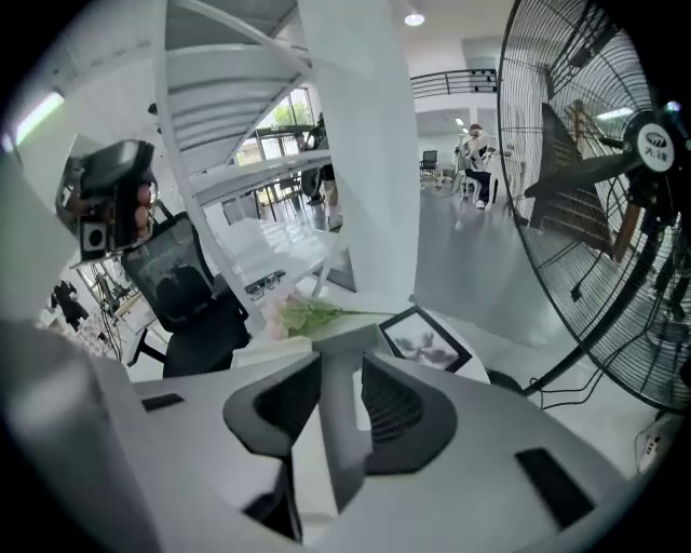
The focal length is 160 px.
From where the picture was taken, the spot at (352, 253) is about 68.2 cm away.
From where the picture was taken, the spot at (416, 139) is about 43.7 cm away.
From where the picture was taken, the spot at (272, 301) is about 31.1 cm away.
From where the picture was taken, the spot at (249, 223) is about 161.8 cm away.
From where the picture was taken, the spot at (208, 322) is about 72.7 cm away.
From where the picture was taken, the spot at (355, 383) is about 24.3 cm away.
